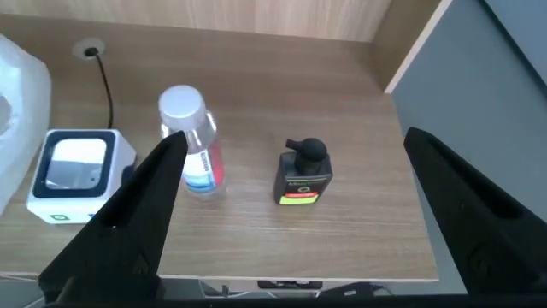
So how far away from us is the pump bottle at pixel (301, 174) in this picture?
Looks like 333 millimetres.
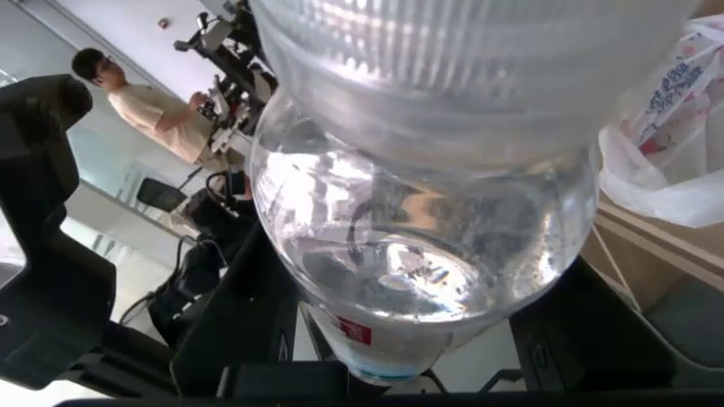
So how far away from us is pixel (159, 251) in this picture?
Looks like 4029 millimetres.
